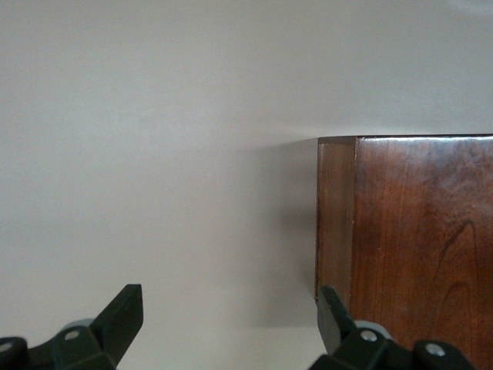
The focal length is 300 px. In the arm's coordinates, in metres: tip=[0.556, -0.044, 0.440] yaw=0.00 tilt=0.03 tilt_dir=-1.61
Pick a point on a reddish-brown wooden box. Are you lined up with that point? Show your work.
Reddish-brown wooden box: at (404, 202)
Spot straight below the gripper: (244, 193)
Gap right in the picture ~ 0.217 m
Gap up in the picture ~ 0.011 m (as if seen from straight overhead; perspective puts the point's pixel below the landing spot)
Picture right, in the arm's axes = (cos(yaw), sin(yaw)) = (cos(0.00), sin(0.00)) = (1.000, 0.000)
Picture up, in the arm's axes = (-sin(yaw), cos(yaw)) = (0.000, 1.000)
Move = gap right * picture right + gap up * picture up = 0.217 * (1.000, 0.000) + 0.011 * (0.000, 1.000) = (0.217, 0.011) m
Goal = tip + move = (0.556, -0.044) + (0.217, 0.011) = (0.773, -0.033) m
Length of the move = sqrt(0.217**2 + 0.011**2) = 0.217 m
Lined up (within 0.02 m)? 0.217 >= 0.02, so no
